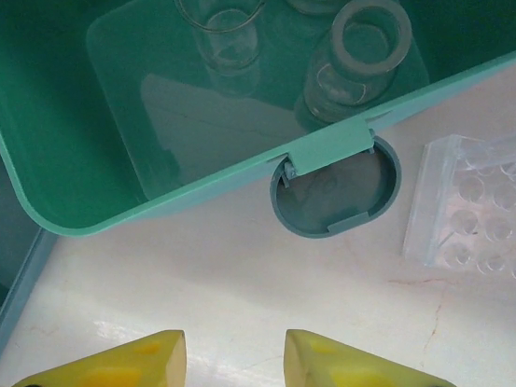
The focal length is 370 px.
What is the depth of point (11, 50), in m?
0.158
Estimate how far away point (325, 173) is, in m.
0.139
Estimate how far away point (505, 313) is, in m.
0.236
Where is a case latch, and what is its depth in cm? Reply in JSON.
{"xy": [337, 197], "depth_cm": 14.1}
